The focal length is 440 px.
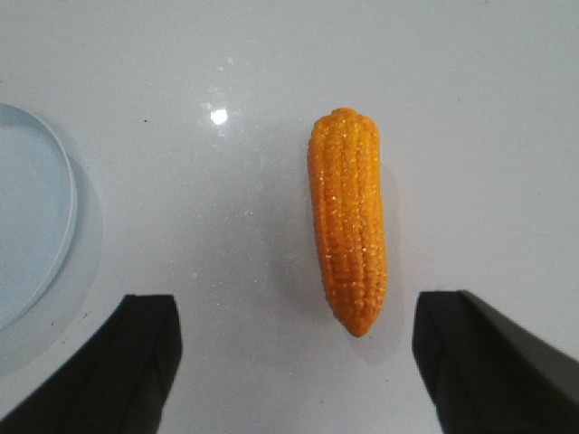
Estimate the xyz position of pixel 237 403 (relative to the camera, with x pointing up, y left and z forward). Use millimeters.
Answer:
(-122, 30, 278)

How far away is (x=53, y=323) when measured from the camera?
0.306 meters

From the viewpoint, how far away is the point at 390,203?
30.4cm

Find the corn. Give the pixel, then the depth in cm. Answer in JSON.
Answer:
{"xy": [348, 231], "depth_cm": 25.7}

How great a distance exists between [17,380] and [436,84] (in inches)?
13.94

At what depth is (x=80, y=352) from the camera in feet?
0.289

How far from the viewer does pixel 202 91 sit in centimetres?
34.9

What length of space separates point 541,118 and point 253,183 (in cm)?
20.5

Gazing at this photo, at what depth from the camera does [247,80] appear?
0.347m

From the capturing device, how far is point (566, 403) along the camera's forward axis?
68 mm

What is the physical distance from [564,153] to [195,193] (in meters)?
0.254

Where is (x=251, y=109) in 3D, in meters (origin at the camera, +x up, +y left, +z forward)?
(0.074, 0.026, 0.339)

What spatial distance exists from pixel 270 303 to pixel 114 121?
7.40 inches

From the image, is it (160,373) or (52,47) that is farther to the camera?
(52,47)

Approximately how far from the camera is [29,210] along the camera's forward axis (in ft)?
1.090

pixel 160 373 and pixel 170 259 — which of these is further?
pixel 170 259

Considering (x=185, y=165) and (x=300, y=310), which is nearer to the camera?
(x=300, y=310)

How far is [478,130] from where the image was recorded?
1.026ft
